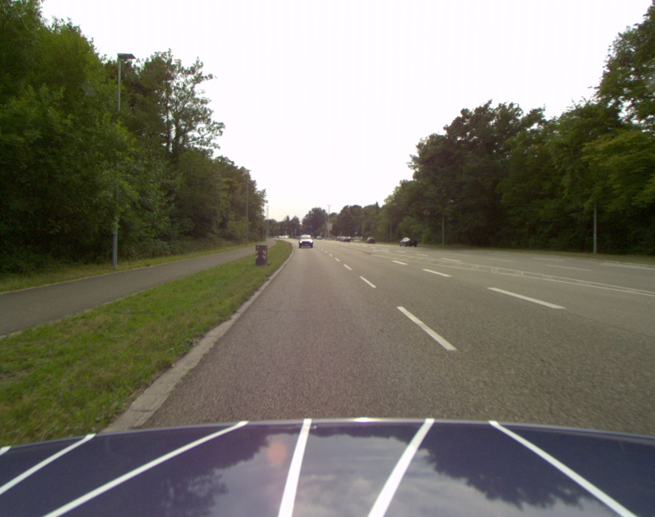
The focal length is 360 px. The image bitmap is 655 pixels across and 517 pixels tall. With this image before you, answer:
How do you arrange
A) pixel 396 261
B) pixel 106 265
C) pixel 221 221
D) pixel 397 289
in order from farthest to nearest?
pixel 221 221
pixel 396 261
pixel 106 265
pixel 397 289

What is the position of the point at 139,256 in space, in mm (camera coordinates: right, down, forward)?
(-10032, -105, 18596)

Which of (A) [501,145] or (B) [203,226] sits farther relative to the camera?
(A) [501,145]

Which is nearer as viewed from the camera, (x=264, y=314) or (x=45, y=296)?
(x=264, y=314)

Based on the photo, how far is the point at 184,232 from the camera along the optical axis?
2840 centimetres

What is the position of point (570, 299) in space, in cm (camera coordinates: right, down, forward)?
(616, 104, 968)

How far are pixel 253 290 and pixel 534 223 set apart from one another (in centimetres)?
3848

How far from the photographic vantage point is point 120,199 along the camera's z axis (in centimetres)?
1570

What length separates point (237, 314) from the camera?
7.76m

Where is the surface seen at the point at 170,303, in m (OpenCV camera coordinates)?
(-4.04, 1.15, 9.10)

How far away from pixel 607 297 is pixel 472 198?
35.8m

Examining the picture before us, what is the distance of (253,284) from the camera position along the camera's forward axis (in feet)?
40.0

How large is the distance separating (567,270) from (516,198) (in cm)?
2457

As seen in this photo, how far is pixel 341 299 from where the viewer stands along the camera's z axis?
967 cm

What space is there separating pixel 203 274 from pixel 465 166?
37980mm

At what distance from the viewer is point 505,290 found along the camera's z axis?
11278 mm

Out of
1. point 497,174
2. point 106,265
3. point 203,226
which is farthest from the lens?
point 497,174

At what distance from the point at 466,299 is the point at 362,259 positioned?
16.3 meters

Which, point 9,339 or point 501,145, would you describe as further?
point 501,145

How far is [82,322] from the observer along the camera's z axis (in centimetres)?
674

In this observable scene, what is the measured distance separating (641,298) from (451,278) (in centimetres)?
554

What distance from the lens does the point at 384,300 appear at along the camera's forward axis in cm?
956

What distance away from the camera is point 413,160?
72.0m
